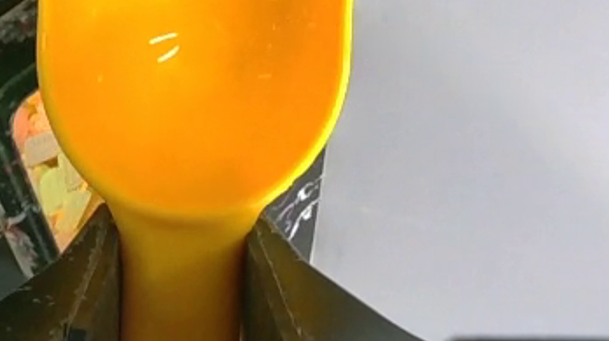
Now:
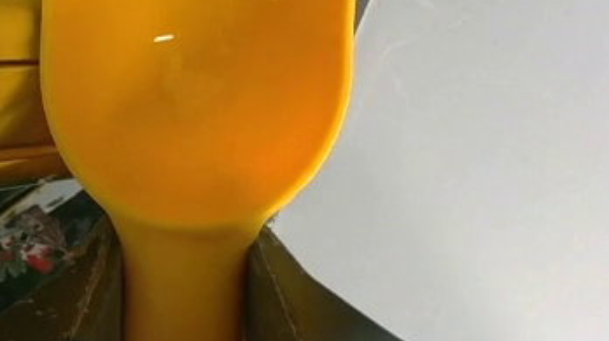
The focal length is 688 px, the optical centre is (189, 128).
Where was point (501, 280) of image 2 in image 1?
[560, 104]
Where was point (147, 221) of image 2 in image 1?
moved
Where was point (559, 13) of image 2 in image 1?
out of view
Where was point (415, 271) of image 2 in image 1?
[476, 124]
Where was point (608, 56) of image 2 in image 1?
out of view
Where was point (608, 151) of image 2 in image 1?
out of view
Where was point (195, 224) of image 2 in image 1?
moved
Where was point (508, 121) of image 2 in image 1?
out of view
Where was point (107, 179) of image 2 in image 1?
moved
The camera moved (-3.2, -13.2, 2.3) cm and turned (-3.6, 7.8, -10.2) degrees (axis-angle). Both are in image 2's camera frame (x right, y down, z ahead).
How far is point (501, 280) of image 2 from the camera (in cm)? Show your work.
In image 1: (560, 104)
Lens distortion: small
Without the rotation = (560, 104) rotated by (3.6, -7.8, 10.2) degrees = (450, 118)
Shift in y = 118 - 280 = -162 px
Pixels from centre = 118 - 128 = -10 px
Depth = (focal length × move down - pixels from centre × move ahead) / shift = (688 × (-13.2) - (-10) × 2.3) / (-162) = (-9081.6 - (-23)) / (-162) = -9058.6 / (-162) = 55.9 cm
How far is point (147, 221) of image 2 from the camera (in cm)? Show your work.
In image 1: it moved, so can't triangulate
Depth by eye ≈ 11.7 cm
